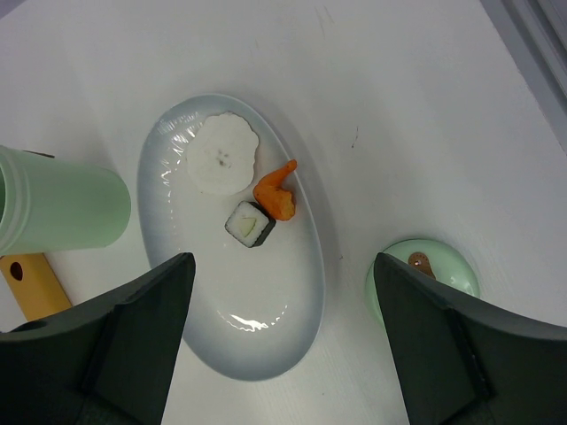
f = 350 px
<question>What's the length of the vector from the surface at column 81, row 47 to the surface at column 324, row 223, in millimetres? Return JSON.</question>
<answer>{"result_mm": 411}</answer>
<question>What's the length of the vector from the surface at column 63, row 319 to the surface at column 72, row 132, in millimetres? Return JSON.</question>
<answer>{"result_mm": 477}</answer>
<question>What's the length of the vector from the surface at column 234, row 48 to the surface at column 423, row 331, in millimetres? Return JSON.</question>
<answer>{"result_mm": 408}</answer>
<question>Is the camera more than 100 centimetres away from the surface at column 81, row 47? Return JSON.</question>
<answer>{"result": false}</answer>
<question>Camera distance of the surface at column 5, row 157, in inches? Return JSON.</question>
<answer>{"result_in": 12.2}</answer>
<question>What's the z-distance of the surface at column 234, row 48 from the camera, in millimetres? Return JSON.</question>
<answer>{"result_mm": 416}</answer>
